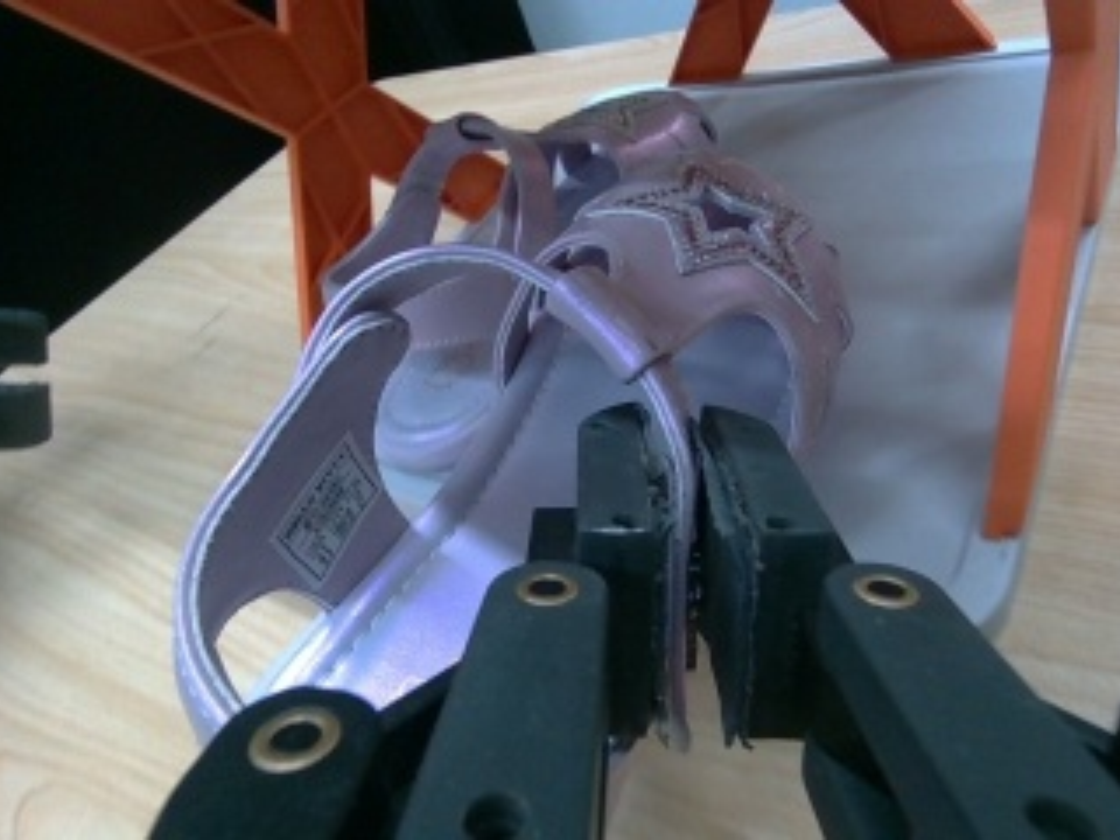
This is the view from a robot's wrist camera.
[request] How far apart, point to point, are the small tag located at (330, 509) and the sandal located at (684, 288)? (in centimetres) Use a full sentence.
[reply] The actual distance between the small tag located at (330, 509) and the sandal located at (684, 288) is close to 8.3 cm.
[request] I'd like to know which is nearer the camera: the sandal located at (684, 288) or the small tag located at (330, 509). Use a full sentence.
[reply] Looking at the sandal located at (684, 288) and the small tag located at (330, 509), what sits nearer the lens is the sandal.
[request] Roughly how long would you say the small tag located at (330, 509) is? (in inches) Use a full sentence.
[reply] From one end to the other, the small tag located at (330, 509) is roughly 1.0 in.
